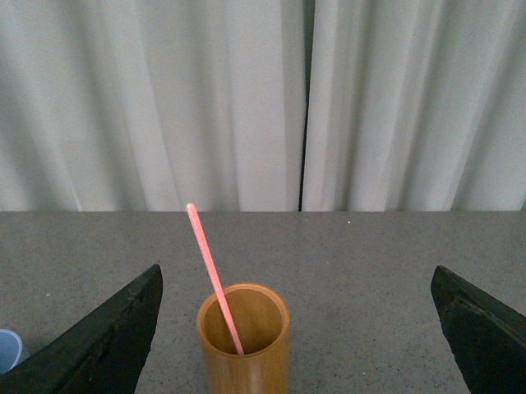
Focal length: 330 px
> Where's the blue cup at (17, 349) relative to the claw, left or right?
Left for the blue cup at (17, 349).
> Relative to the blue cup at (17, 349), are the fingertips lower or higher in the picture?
The fingertips are higher in the picture.
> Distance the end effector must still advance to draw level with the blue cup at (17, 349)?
Estimated 118mm.
